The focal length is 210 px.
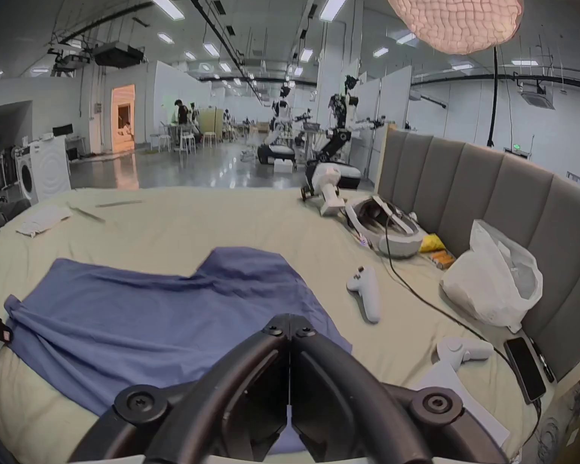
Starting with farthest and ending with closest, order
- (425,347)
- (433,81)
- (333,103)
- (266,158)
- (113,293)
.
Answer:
(433,81), (266,158), (333,103), (113,293), (425,347)

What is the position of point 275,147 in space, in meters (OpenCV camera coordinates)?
(-0.266, -1.536, 3.680)

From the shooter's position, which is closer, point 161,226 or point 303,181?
point 161,226

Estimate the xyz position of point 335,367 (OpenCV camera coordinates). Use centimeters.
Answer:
(1.6, 4.9, 6.6)

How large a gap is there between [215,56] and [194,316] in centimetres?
810.8

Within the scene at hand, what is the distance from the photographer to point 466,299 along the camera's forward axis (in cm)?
34.2

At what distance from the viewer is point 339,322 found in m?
0.35

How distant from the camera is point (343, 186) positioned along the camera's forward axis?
2.53m

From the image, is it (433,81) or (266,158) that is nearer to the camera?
(266,158)

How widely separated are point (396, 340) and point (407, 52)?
28.598 ft

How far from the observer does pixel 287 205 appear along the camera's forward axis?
0.81 m

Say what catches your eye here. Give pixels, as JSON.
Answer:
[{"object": "white plastic bag", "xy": [493, 281]}, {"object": "grey padded headboard", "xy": [498, 206]}]

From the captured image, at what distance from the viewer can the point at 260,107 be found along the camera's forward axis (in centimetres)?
612.2

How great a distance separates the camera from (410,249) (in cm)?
51.3

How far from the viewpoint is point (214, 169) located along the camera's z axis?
337.9 cm

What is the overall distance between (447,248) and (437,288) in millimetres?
219

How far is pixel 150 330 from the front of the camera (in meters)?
0.28

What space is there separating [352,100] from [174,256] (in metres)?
2.38
